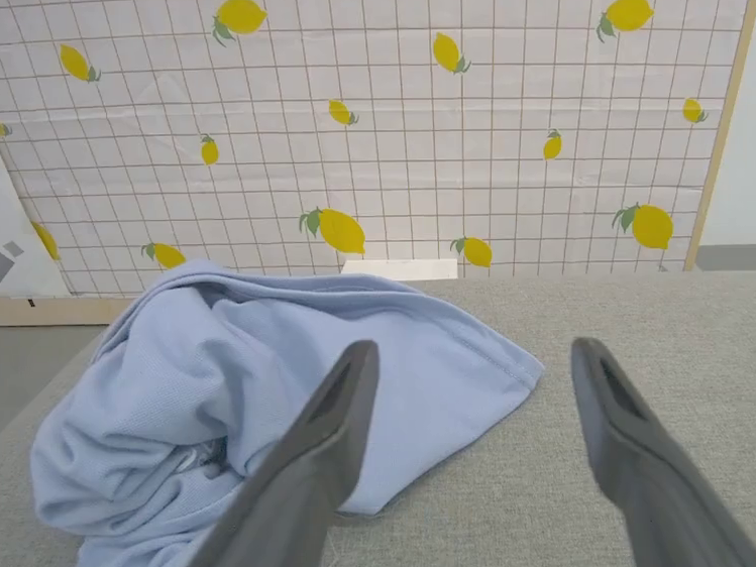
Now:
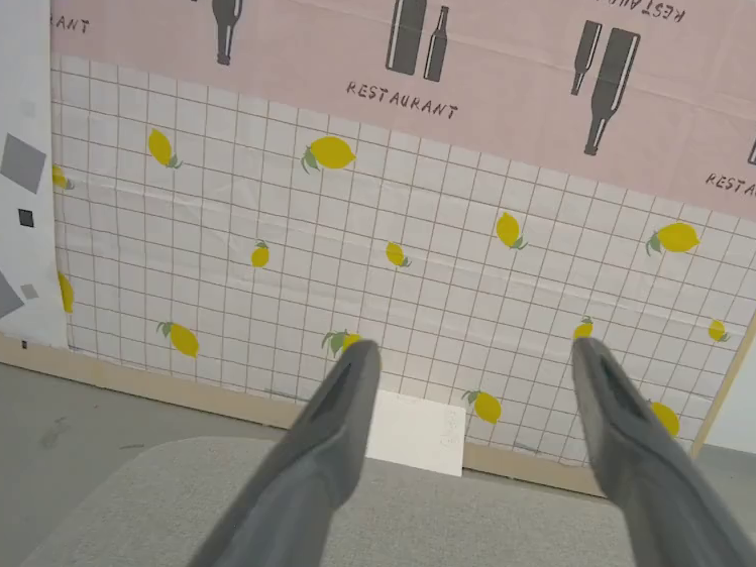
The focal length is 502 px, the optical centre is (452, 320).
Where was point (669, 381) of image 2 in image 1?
[653, 180]
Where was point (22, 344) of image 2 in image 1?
[29, 303]
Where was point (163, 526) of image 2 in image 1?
hidden
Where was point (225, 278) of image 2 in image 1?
[185, 185]
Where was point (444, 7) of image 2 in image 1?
out of view
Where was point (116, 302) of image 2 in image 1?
[94, 237]
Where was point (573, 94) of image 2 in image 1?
out of view
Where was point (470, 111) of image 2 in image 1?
out of view
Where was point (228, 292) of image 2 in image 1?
[193, 198]
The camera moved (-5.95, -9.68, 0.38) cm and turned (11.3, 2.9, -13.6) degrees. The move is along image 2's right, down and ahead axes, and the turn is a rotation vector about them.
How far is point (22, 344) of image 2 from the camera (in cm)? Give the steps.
Match in image 1: (29, 303)
Lens distortion: too large to triangulate
Depth by eye ≈ 91.9 cm
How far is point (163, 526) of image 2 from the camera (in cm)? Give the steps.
Match in image 1: hidden, so can't triangulate
Depth by eye ≈ 33.3 cm
